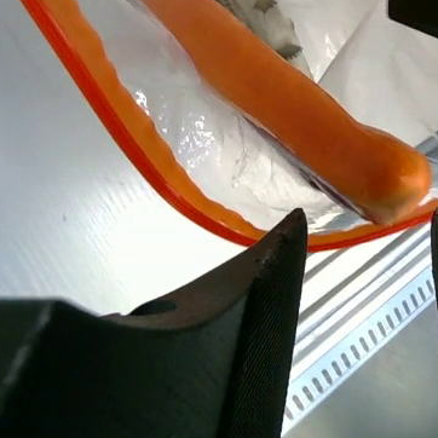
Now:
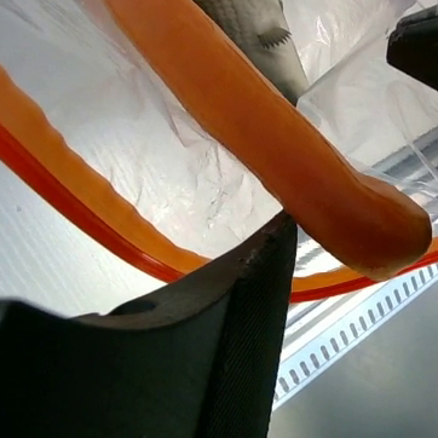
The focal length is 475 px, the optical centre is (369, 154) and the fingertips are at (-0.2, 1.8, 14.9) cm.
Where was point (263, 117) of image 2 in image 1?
[273, 80]
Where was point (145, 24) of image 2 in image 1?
[175, 18]
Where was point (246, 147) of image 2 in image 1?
[258, 104]
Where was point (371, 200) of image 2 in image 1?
[371, 138]
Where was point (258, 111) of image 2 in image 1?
[269, 76]
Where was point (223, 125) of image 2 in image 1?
[238, 88]
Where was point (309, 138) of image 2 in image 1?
[315, 94]
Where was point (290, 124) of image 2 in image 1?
[299, 84]
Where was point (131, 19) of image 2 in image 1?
[166, 13]
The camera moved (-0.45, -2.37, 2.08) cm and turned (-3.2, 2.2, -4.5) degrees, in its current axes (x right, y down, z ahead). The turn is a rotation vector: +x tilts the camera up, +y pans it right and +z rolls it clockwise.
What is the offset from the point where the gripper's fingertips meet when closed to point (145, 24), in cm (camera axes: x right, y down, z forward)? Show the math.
Same point in image 1: (175, 18)
Lens distortion: small
Without the rotation = (175, 18) rotated by (3.2, -2.2, 4.5) degrees = (162, -30)
Shift in y = -30 - 24 = -54 px
Pixels from centre = -30 - 154 = -184 px
Depth = (focal length · move down - pixels from centre · move ahead) / shift = (475 · (-2.37) - (-184) · 2.08) / (-54) = (-1125.75 - (-382.72)) / (-54) = -743.03 / (-54) = 13.8 cm
Right of the camera = (x - centre x) · depth / focal length = (145 - 369) · 13.8 / 475 = -6.5 cm
Down from the camera = (y - centre y) · depth / focal length = (24 - 154) · 13.8 / 475 = -3.8 cm
From the fingertips = (right, down, depth) - fingertips = (-6.5, -3.8, 13.8) - (-0.2, 1.8, 14.9) = (-6.3, -5.6, -1.1) cm
Between the fingers? no
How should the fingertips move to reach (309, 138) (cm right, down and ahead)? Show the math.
Same point in image 1: (315, 94)
Lens distortion: small
Without the rotation = (315, 94) rotated by (3.2, -2.2, 4.5) degrees = (302, 62)
Shift in y = 62 - 138 = -76 px
Pixels from centre = 62 - 154 = -92 px
Depth = (focal length · move down - pixels from centre · move ahead) / shift = (475 · (-2.37) - (-92) · 2.08) / (-76) = (-1125.75 - (-191.36)) / (-76) = -934.39 / (-76) = 12.3 cm
Right of the camera = (x - centre x) · depth / focal length = (309 - 369) · 12.3 / 475 = -1.6 cm
Down from the camera = (y - centre y) · depth / focal length = (138 - 154) · 12.3 / 475 = -0.4 cm
From the fingertips = (right, down, depth) - fingertips = (-1.6, -0.4, 12.3) - (-0.2, 1.8, 14.9) = (-1.4, -2.2, -2.6) cm
Between the fingers? no
